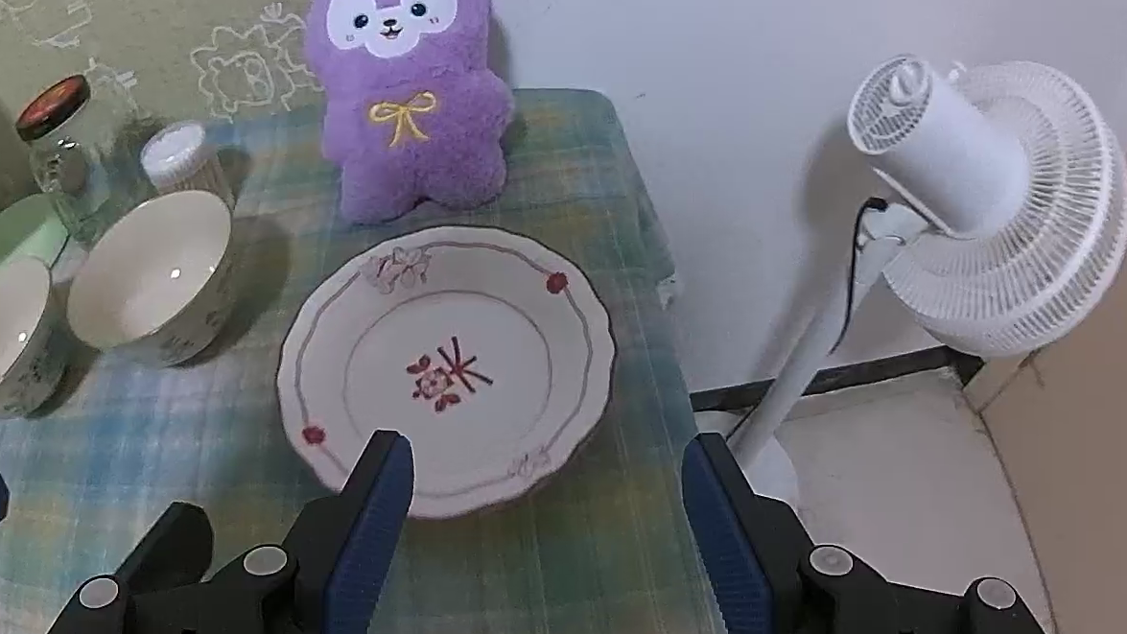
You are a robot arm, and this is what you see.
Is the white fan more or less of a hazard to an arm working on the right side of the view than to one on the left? more
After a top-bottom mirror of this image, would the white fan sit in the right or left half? right
